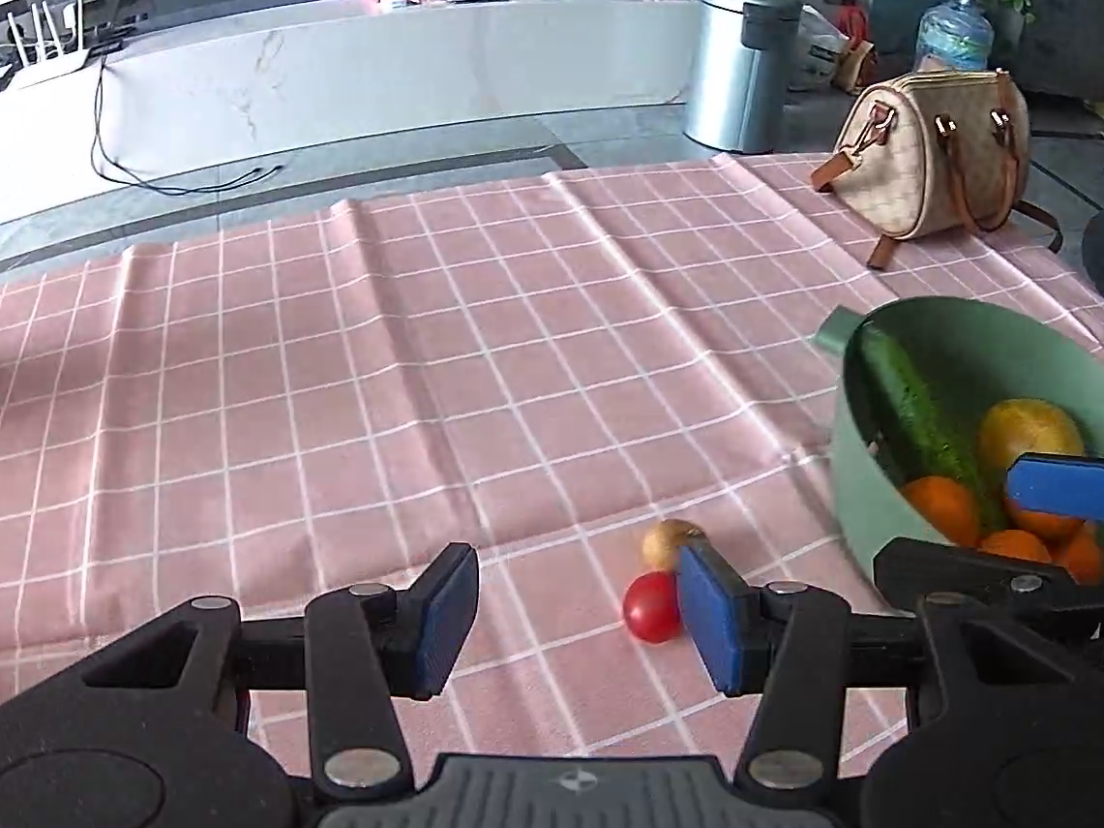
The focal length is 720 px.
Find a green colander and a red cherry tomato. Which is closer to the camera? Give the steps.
Green colander: at (978, 353), depth: about 35.3 cm
Red cherry tomato: at (650, 611), depth: about 26.8 cm
Comparison: 26.8 < 35.3
Closer: red cherry tomato
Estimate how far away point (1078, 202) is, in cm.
181.3
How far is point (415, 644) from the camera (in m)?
0.098
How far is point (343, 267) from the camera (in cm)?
46.1
